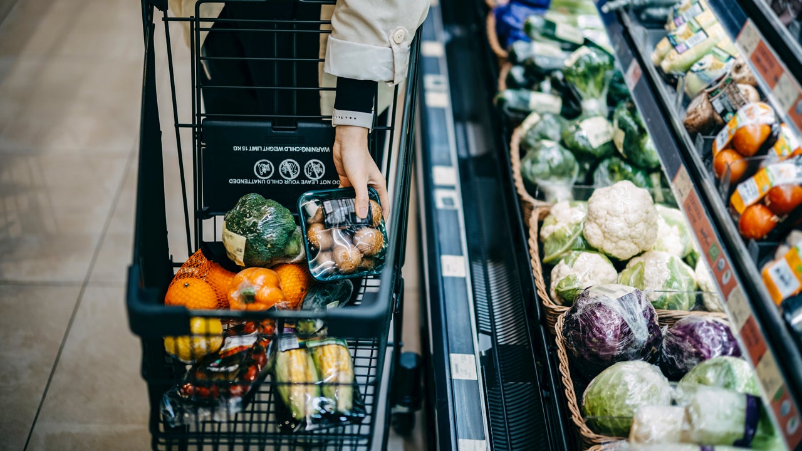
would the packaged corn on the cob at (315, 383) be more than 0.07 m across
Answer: Yep
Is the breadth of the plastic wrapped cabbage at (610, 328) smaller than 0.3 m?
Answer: Yep
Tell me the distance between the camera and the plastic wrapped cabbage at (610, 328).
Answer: ~1.7 m
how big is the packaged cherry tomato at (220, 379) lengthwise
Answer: ~0.2 m
